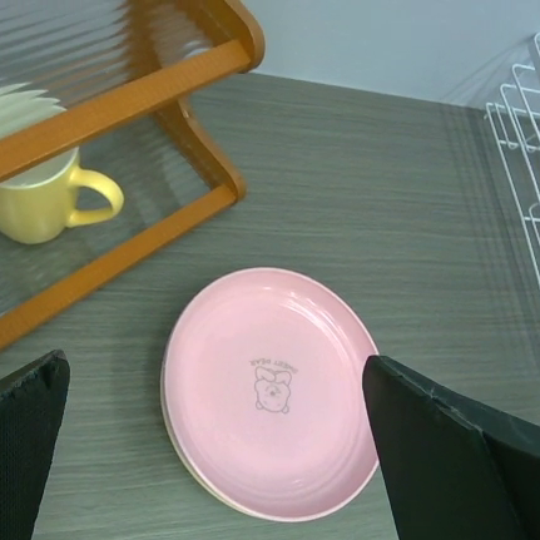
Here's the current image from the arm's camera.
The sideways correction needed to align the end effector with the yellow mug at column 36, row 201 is 12.9 cm left.
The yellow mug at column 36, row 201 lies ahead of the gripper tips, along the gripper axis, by 18.8 cm.
